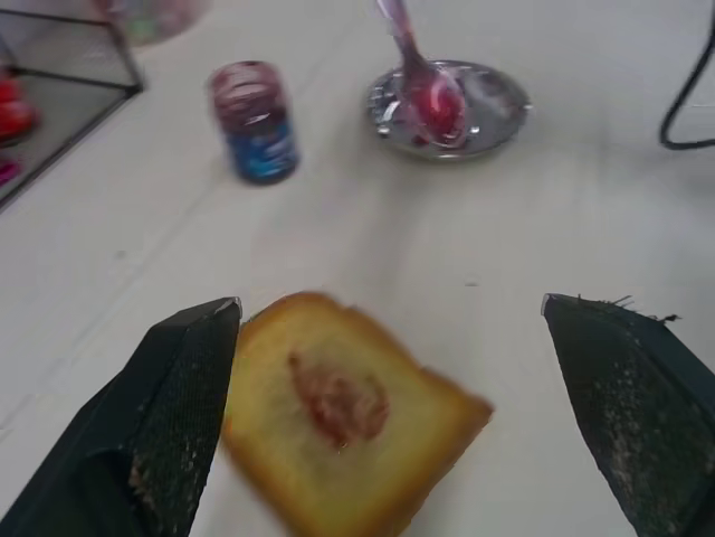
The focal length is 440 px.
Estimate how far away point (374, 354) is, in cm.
24.4
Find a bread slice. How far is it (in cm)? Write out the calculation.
Position in the image: (348, 415)
Opposite edges: (271, 504), (391, 337)
Apparent span = sqrt((391 - 271)^2 + (504 - 337)^2) = 206 px
Real span ≈ 10.3 cm
Distance = focal length * real span / apparent span = 440 * 10.3 / 206 = 22.0 cm
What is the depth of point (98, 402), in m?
0.064
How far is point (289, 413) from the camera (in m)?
0.226
